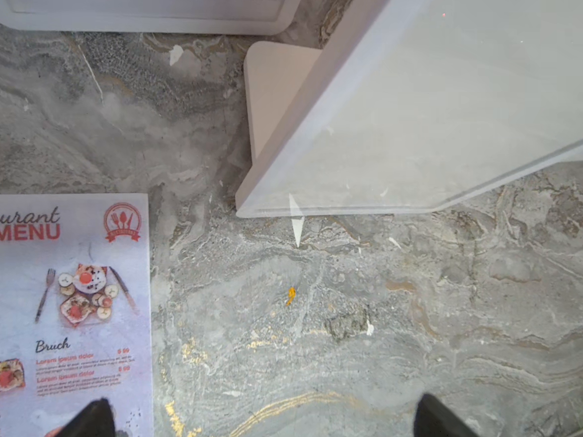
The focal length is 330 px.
**wrist view, how much up or down to line the jaws with the otherwise white menu holder at [524, 37]? I need it in millimeters. Leave out the unit. Use signs: + is down.**
-89

**Please estimate the fingertips' distance from the red-titled Special Menu sheet at [0, 307]. I need it in millimeters. Leave out the unit.**
162

**Give the horizontal offset in the image from the fingertips to the otherwise white menu holder at [524, 37]. I need it in millimeters. Leave out the unit. Positive means left.**
-72

**tcp to the otherwise white menu holder at [524, 37] along the approach axis, how far
I need it in millimeters. Leave out the unit.**
41

